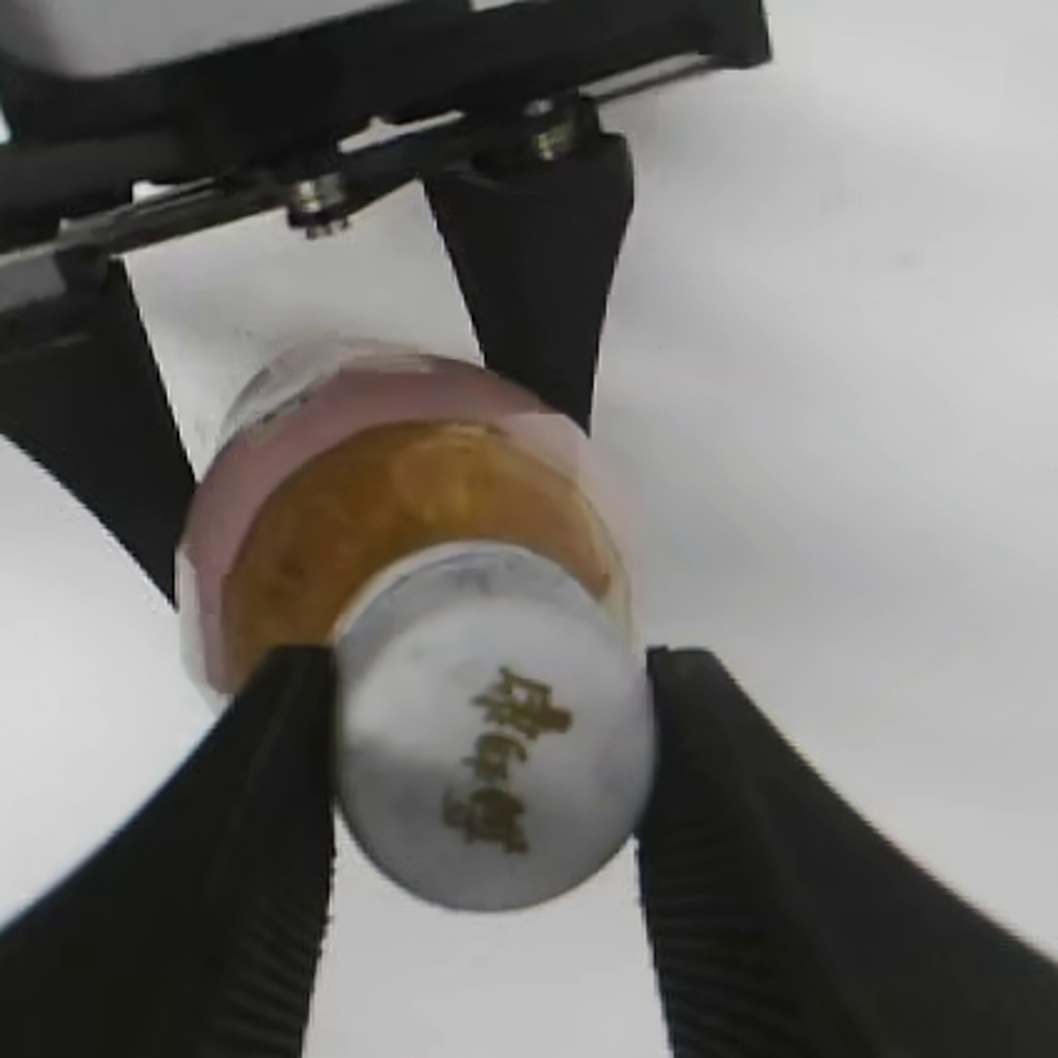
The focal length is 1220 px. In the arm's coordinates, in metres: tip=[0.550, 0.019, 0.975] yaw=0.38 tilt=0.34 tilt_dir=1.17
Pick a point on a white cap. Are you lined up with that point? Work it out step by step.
White cap: at (492, 774)
Where the gripper would land: (493, 744)
Gap right in the picture ≈ -0.002 m
Gap up in the picture ≈ 0.001 m
Picture right, in the arm's axes = (cos(yaw), sin(yaw)) = (cos(0.38), sin(0.38)) = (0.929, 0.371)
Picture up, in the arm's axes = (-sin(yaw), cos(yaw)) = (-0.371, 0.929)
Move = gap right × picture right + gap up × picture up = -0.002 × (0.929, 0.371) + 0.001 × (-0.371, 0.929) = (-0.002, 0.000) m
Goal = tip + move = (0.550, 0.019) + (-0.002, 0.000) = (0.548, 0.019) m
Distance to move = √((-0.002)² + 0.000²) = 0.002 m
Lined up (within 0.02 m)? 0.002 < 0.02, so yes
